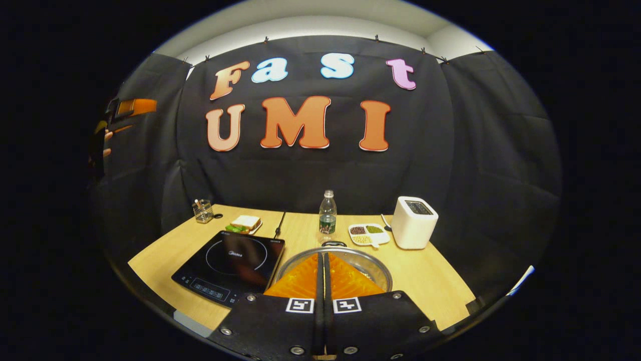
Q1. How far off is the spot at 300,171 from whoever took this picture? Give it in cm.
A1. approx. 83.5 cm

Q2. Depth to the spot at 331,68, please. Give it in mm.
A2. approx. 667 mm

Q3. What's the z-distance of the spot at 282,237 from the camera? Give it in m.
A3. approx. 0.588 m

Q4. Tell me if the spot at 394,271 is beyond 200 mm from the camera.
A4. yes

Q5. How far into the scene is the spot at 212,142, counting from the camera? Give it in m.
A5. approx. 0.753 m

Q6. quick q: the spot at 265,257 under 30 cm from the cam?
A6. no

